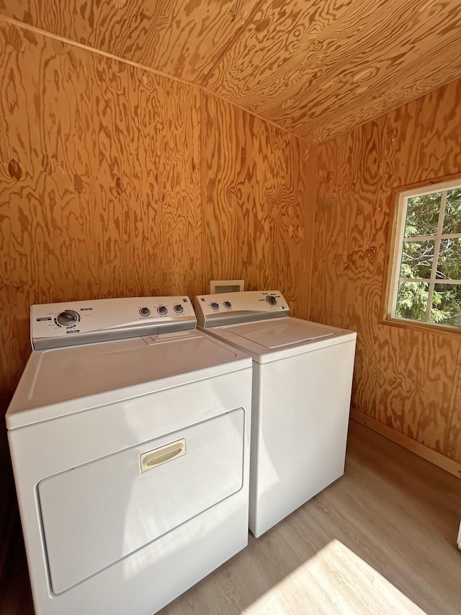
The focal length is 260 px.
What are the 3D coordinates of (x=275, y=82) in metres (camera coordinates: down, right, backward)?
(-1.32, 0.26, -1.54)

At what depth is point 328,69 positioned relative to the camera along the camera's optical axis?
1.42 meters

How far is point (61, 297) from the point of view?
1407mm

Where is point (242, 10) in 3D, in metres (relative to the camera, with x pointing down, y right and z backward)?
(-1.26, 0.05, -1.11)

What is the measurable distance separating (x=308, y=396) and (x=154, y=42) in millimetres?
1892

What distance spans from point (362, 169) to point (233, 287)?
132 cm

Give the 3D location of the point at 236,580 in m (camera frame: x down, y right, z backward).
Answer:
(1.12, 0.03, -1.08)

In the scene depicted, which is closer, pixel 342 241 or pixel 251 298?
pixel 251 298

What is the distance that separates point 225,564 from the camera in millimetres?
1136

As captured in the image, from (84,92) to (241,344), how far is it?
1.51 m

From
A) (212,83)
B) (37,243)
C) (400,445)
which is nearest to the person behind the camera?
(37,243)

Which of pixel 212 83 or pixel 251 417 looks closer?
pixel 251 417

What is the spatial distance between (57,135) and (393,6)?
159 centimetres

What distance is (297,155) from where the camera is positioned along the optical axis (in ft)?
7.13

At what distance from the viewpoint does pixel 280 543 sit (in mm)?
1228

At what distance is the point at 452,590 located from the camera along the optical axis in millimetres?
1039

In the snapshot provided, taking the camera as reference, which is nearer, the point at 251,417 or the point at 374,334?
the point at 251,417

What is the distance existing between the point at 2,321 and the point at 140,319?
0.67 metres

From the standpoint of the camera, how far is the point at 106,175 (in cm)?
145

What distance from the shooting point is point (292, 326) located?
156 centimetres

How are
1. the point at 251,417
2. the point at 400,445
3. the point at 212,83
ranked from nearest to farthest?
1. the point at 251,417
2. the point at 212,83
3. the point at 400,445

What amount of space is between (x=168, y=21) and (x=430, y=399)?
8.26 feet

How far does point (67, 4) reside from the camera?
1.09 meters
